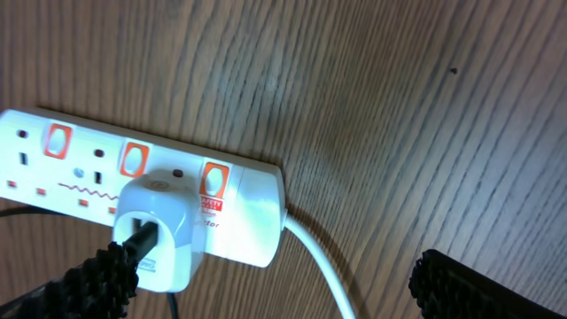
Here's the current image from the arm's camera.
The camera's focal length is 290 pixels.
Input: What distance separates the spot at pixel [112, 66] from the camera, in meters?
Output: about 0.196 meters
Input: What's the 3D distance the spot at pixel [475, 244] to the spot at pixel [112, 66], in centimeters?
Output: about 27.7 centimeters
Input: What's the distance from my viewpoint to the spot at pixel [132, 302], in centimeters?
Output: about 25.0 centimeters
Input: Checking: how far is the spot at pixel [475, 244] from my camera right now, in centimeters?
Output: about 19.6 centimeters
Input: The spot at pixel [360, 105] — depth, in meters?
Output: about 0.181 meters
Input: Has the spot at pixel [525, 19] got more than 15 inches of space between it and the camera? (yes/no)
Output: no
